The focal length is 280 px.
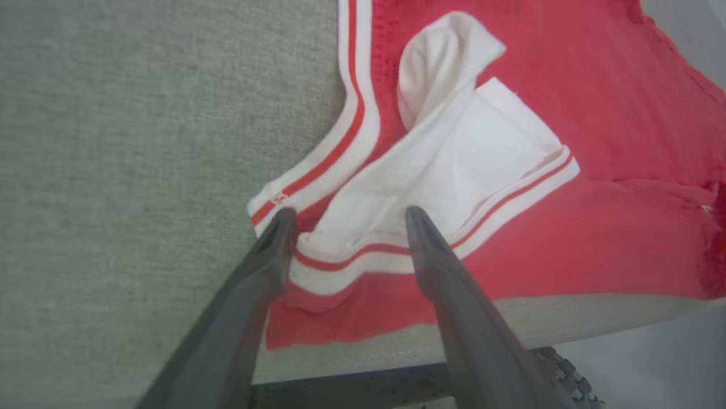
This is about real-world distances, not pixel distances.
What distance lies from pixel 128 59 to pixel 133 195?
46 mm

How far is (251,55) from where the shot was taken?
10.4 centimetres

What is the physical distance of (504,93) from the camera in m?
0.14

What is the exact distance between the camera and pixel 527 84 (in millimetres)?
159

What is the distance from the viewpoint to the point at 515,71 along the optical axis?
0.511 ft

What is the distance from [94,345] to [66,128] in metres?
0.07

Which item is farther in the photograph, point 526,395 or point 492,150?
point 492,150

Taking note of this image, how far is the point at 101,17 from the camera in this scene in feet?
0.29

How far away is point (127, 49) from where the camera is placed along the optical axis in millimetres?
90

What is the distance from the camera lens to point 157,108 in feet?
0.31

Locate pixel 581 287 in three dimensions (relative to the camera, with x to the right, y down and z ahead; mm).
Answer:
(161, 69, 198)

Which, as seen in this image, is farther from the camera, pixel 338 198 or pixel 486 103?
pixel 486 103

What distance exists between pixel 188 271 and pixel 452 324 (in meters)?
0.09

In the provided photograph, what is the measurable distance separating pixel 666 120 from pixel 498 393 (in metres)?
0.28

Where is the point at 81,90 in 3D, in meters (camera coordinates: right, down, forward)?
(-0.090, -0.033, 0.086)

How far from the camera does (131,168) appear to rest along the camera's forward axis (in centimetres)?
9.1

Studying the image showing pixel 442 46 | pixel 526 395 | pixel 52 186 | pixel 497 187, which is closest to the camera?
pixel 526 395

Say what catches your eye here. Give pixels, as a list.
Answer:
- folded white sleeve [454,164]
